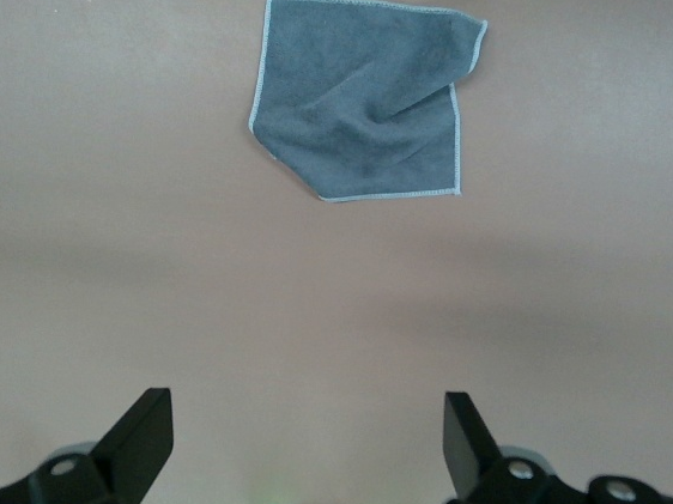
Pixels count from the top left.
Exceeds 50 centimeters in width: the towel at (355, 107)?
No.
Estimate the distance between the camera and the towel at (355, 107). Answer in cm. Roughly is fine. Digits only.
52
